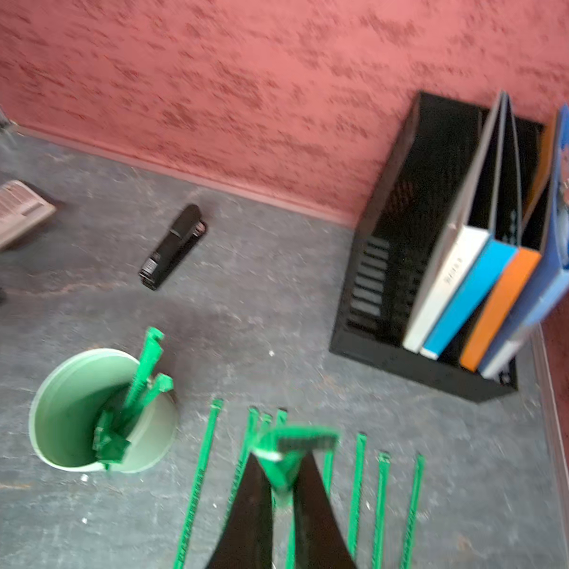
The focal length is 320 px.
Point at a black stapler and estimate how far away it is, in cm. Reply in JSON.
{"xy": [188, 228], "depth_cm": 54.6}
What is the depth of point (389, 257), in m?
0.624
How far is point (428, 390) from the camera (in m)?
0.514
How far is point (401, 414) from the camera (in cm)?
49.3
